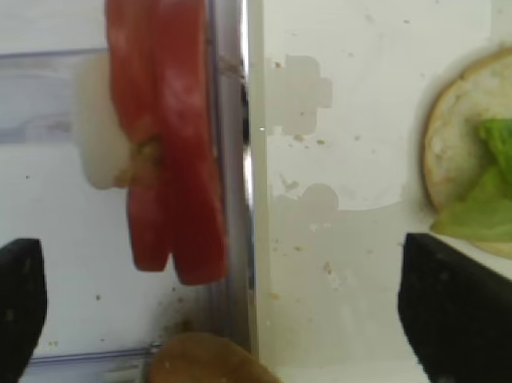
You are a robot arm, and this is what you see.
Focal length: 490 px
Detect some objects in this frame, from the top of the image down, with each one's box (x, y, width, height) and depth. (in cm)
1. white onion slice: [73, 53, 58, 136], 13.4 cm
2. red tomato slice: [127, 182, 45, 90], 14.2 cm

